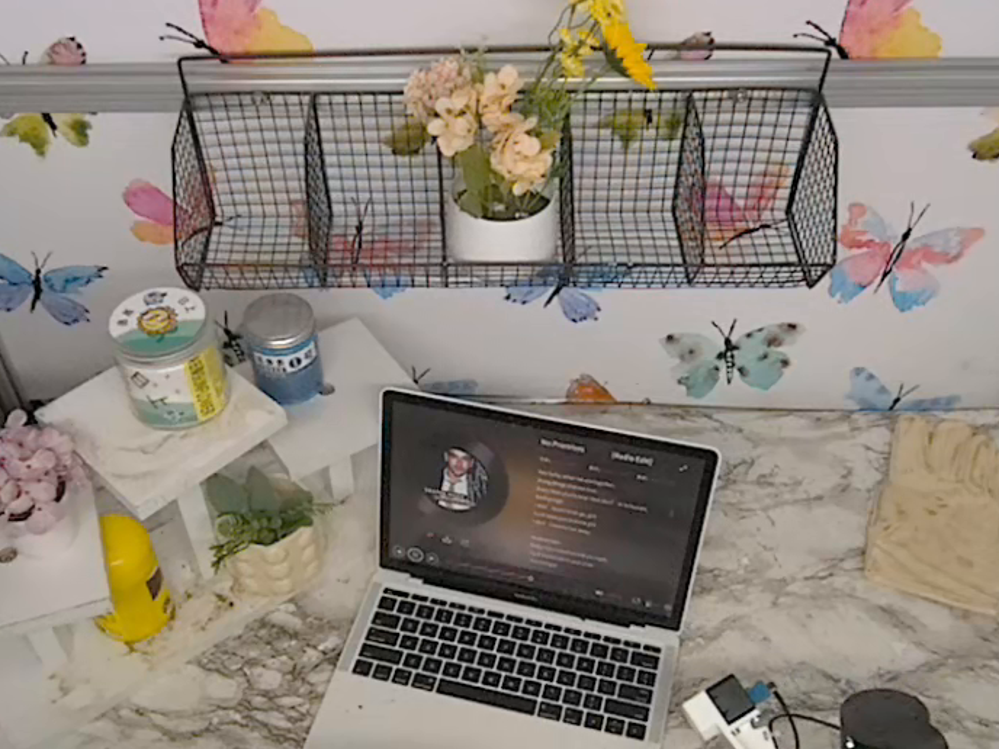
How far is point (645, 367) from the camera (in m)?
1.243
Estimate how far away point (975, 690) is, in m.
1.012
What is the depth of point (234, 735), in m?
0.981
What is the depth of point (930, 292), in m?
1.144
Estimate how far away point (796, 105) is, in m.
0.948
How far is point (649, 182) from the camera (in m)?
1.010
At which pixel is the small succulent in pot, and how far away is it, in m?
(269, 547), 0.987 m
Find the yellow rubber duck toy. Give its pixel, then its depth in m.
(134, 614), 0.982 m
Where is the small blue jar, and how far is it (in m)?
(280, 327), 0.985 m
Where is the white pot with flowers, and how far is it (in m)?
(498, 129), 0.826 m
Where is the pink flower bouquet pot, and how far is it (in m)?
(22, 472), 0.826 m
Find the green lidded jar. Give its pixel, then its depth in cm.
(177, 357), 84.7 cm
